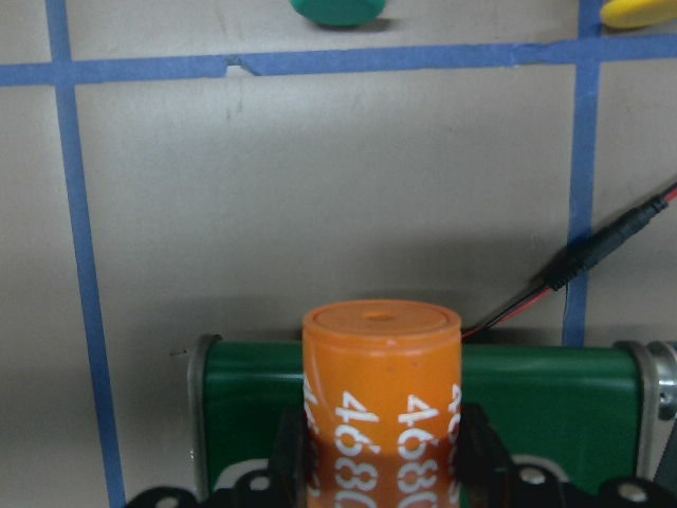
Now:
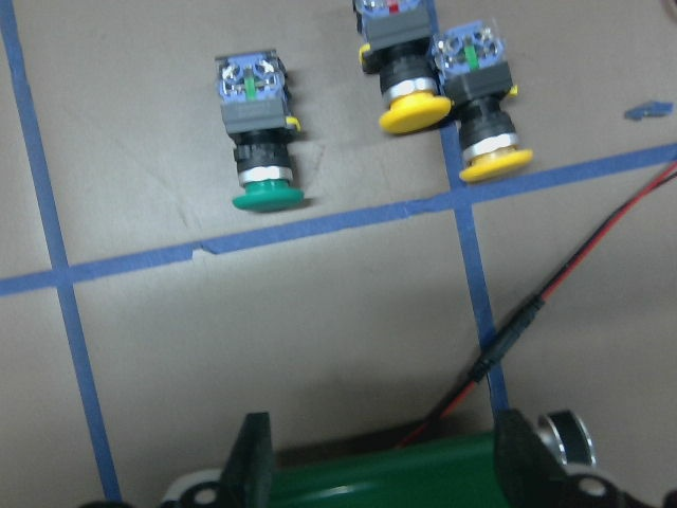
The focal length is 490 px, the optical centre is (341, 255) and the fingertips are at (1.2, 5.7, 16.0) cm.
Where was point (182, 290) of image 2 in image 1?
[207, 115]
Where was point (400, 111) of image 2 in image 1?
out of view
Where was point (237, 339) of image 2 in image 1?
[266, 187]
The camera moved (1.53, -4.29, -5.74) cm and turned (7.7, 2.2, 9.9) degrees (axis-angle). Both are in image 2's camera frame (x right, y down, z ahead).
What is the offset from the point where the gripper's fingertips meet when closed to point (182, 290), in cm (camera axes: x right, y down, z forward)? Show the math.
Match in image 1: (207, 115)
Lens distortion: small
With the camera's turn undone = (207, 115) rotated by (-7.7, -2.2, -9.9) degrees = (174, 209)
Disparity in y = 209 - 290 = -81 px
Pixels from centre = 209 - 255 = -46 px
Depth = (focal length · move down - pixels from centre · move ahead) / disparity = (490 · (-4.29) - (-46) · (-5.74)) / (-81) = (-2102.1 - 264.04) / (-81) = -2366.14 / (-81) = 29.2 cm
Right of the camera = (x - centre x) · depth / focal length = (182 - 341) · 29.2 / 490 = -9.5 cm
Down from the camera = (y - centre y) · depth / focal length = (290 - 255) · 29.2 / 490 = 2.1 cm
Offset = (right, down, depth) - fingertips = (-9.5, 2.1, 29.2) - (1.2, 5.7, 16.0) = (-10.7, -3.6, 13.2) cm
Between the fingers? no
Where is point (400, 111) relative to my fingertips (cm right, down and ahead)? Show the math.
Match in image 1: out of view, so can't triangulate
Estimated depth ≈ 24.9 cm
Right of the camera = (x - centre x) · depth / focal length = (400 - 341) · 24.9 / 490 = 3.0 cm
Down from the camera = (y - centre y) · depth / focal length = (111 - 255) · 24.9 / 490 = -7.3 cm
Offset = (right, down, depth) - fingertips = (3.0, -7.3, 24.9) - (1.2, 5.7, 16.0) = (1.8, -13.0, 8.9) cm
Between the fingers? no
